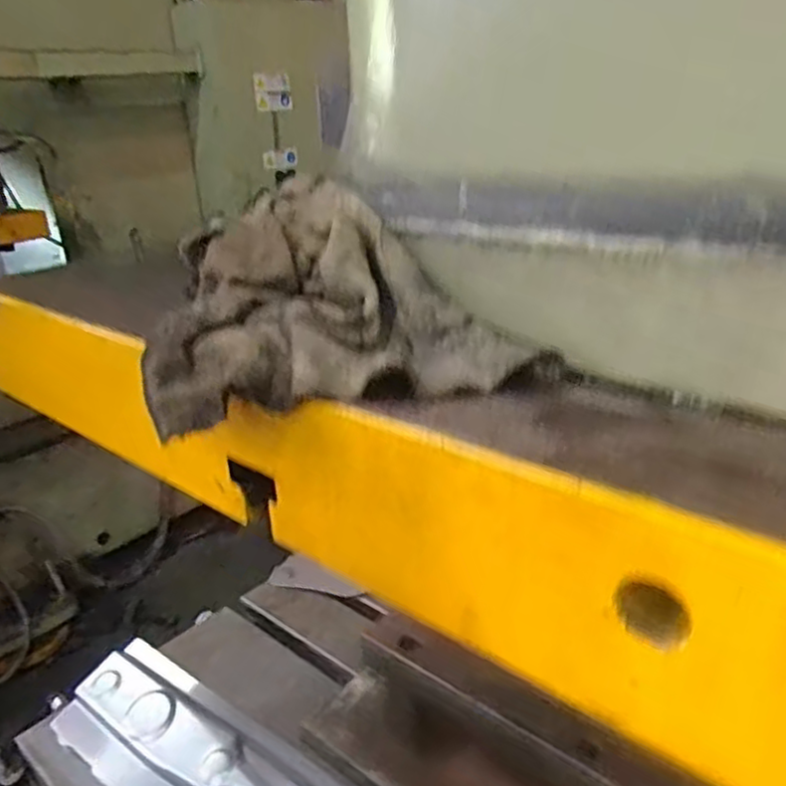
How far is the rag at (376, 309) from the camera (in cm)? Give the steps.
Edge pixels: (151, 418), (562, 355)
Real size ≈ 20.2 cm
Size in the image = √((562 - 151)² + (418 - 355)²) = 416 px
Focal length ≈ 720 px
Depth = focal length × real size / size in the image = 720 × 20.2 / 416 = 35.0 cm
